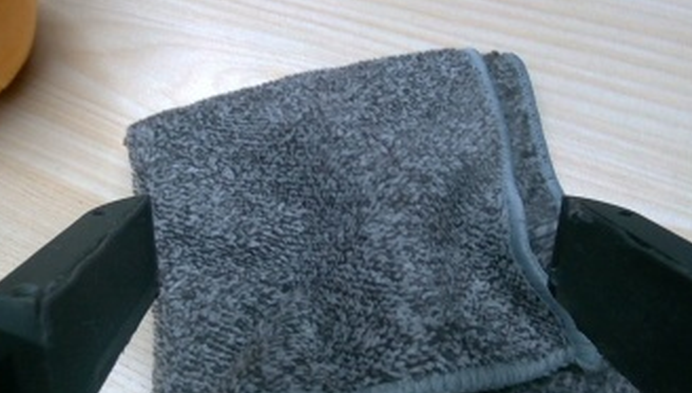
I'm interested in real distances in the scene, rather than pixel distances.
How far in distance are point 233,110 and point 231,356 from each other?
0.083 m

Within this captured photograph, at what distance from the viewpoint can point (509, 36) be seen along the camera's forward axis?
205 mm

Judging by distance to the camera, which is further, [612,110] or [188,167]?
[612,110]

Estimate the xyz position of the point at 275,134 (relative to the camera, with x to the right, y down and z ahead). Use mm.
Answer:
(-23, -20, 147)

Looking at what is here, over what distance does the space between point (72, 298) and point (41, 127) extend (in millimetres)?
158

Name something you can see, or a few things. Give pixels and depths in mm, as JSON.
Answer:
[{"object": "folded grey towel", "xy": [342, 248], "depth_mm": 116}]

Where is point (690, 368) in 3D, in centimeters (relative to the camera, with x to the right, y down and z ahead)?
(4.8, 2.4, 6.8)

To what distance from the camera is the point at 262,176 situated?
5.60 inches

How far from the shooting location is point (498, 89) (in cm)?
17.2

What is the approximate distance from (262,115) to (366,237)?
64mm

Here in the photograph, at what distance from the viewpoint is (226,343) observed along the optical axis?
0.112 meters

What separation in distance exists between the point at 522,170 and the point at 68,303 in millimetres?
143

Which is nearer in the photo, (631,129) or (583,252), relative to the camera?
(583,252)

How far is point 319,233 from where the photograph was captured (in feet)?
0.413

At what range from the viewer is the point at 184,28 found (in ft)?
0.678

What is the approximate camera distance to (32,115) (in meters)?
0.186

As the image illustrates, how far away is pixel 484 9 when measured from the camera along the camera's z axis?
211 millimetres

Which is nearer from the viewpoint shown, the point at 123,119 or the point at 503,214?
the point at 503,214
